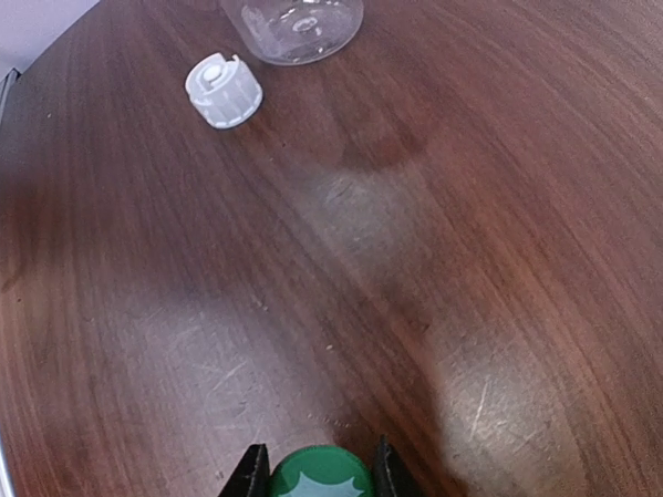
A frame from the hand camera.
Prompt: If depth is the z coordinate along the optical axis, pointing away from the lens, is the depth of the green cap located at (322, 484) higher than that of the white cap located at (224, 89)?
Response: no

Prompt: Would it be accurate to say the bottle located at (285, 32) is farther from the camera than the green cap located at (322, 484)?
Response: yes

